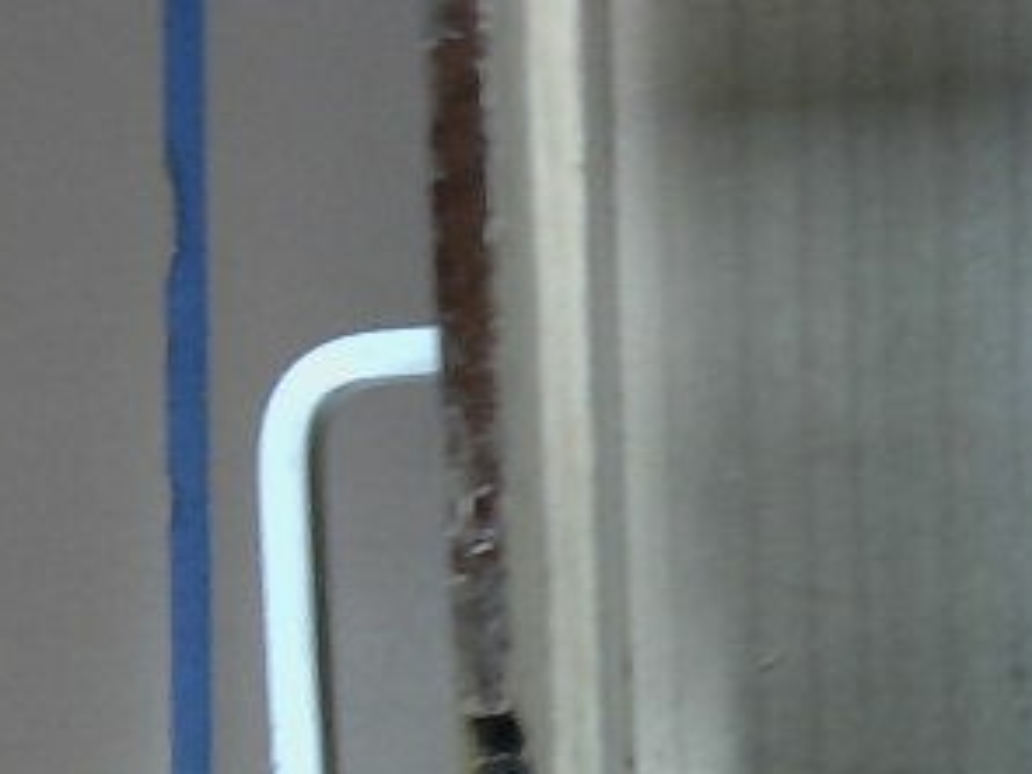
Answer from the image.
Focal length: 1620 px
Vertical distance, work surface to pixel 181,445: 0.0 cm
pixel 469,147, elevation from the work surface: 18.3 cm
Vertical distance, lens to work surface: 40.7 cm
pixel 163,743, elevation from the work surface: 0.0 cm
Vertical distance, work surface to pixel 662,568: 11.4 cm
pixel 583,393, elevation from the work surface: 15.1 cm
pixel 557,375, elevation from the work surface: 15.3 cm
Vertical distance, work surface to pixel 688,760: 11.4 cm
